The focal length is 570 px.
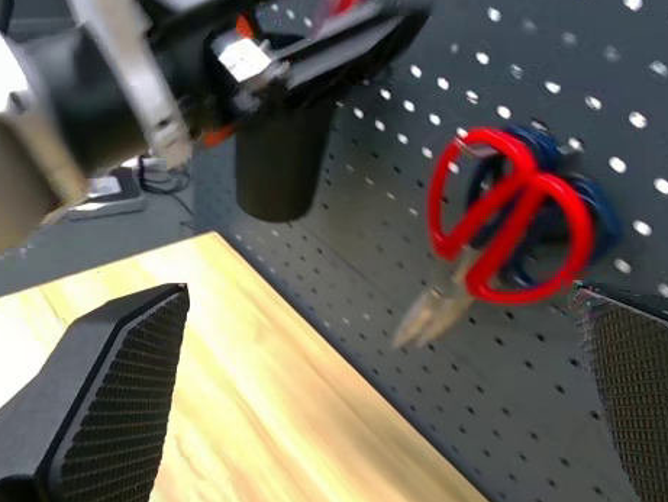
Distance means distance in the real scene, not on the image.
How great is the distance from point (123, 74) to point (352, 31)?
9.9 cm

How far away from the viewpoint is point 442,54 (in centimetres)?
32.8

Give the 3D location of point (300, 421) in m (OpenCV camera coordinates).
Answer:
(-0.028, 0.140, 0.471)

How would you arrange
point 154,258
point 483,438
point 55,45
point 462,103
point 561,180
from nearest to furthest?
point 55,45, point 561,180, point 462,103, point 483,438, point 154,258

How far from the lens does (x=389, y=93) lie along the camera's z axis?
1.242ft

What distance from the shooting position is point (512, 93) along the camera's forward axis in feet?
0.983

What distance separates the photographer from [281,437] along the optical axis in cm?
45.8

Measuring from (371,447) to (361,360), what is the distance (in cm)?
8.3

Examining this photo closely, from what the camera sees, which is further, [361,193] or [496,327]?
[361,193]

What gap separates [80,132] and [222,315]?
0.395 meters

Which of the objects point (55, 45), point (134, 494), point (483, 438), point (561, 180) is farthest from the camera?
point (483, 438)

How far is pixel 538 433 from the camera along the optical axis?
1.217 ft

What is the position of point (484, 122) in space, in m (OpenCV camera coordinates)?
(0.084, -0.071, 0.318)

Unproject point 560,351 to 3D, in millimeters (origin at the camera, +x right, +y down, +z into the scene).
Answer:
(130, 58, 332)

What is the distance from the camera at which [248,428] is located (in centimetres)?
46.2

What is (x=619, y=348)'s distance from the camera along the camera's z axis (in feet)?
0.301

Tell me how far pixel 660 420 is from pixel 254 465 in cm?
39.7

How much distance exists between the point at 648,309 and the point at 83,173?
0.177 metres

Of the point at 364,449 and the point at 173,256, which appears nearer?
the point at 364,449

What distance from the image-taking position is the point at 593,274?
11.62 inches

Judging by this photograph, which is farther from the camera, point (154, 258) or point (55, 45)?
point (154, 258)

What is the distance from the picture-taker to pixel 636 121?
25.6 cm

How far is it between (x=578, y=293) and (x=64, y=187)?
0.541 feet
